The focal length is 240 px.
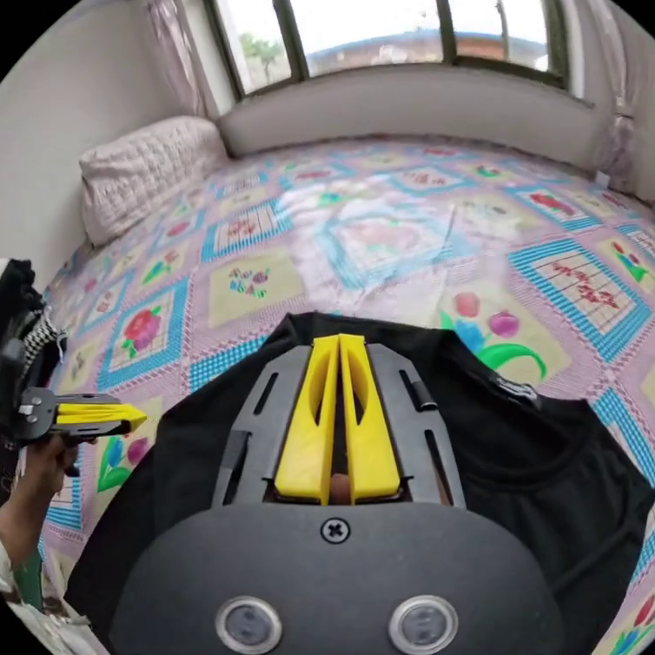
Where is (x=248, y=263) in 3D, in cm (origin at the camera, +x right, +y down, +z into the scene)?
(-14.0, -11.4, 41.6)

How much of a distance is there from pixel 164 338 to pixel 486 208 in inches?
24.82

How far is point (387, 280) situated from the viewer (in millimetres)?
306

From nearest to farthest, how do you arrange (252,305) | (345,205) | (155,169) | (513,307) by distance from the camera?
(513,307), (252,305), (345,205), (155,169)

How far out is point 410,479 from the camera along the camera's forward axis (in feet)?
0.184

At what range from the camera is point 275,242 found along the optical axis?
1.455 feet

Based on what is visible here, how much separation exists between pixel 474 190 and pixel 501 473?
0.576 metres

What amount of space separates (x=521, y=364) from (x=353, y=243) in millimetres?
294

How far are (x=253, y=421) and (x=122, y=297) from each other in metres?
0.698

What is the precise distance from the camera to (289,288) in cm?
34.0

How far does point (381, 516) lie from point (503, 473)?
0.165m

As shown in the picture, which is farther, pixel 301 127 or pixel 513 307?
pixel 301 127

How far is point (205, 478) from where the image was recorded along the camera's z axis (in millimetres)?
177

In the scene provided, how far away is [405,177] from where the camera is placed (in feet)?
1.832

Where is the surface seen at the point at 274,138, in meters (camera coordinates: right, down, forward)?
(-0.361, -1.240, 1.323)

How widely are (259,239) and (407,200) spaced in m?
0.316

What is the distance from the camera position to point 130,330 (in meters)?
0.401

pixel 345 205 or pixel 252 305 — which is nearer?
pixel 252 305

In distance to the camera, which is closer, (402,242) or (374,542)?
(374,542)

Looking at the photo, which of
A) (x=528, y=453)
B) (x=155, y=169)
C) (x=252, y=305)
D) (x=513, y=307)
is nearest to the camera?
(x=528, y=453)

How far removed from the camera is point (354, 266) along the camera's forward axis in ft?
1.112

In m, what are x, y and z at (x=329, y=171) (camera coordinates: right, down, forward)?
(0.002, -0.509, 0.712)

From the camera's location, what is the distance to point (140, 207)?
1.110 metres
